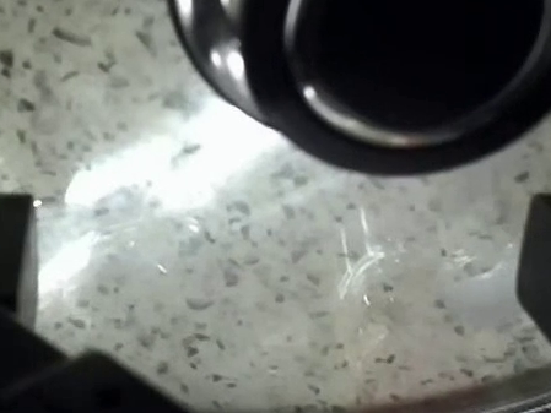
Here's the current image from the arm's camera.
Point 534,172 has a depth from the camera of 19.9 cm.
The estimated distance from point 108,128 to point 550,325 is 8.8 cm.
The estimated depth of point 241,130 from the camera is 18.4 cm.
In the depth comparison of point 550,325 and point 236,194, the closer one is point 550,325.
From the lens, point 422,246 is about 20.7 cm away.
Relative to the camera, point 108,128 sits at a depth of 18.0 cm.
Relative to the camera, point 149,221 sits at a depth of 19.4 cm.
